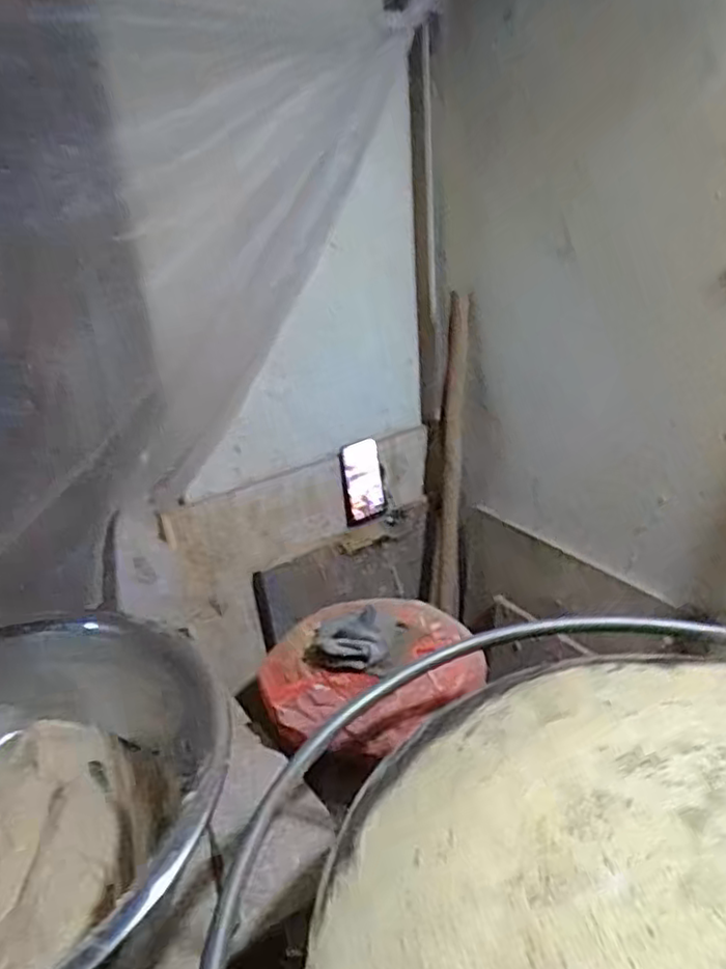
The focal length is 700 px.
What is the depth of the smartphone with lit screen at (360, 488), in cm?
132.7
